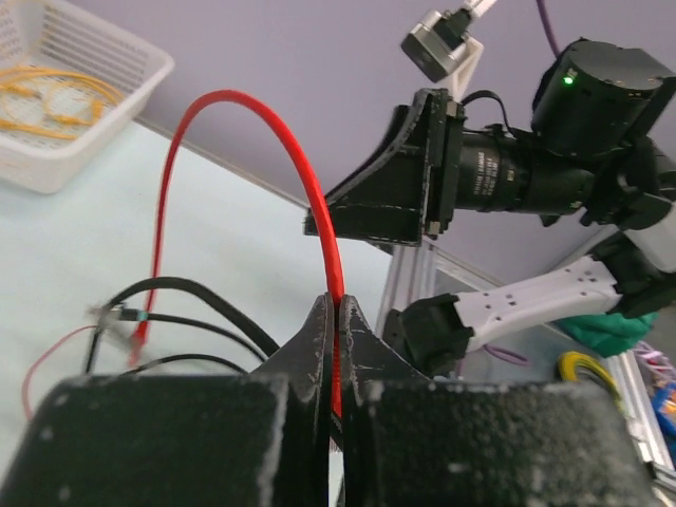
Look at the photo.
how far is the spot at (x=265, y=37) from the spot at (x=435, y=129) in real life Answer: 19.8 inches
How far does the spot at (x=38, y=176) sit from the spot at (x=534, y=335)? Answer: 32.7 inches
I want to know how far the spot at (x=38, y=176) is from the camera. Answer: 19.7 inches
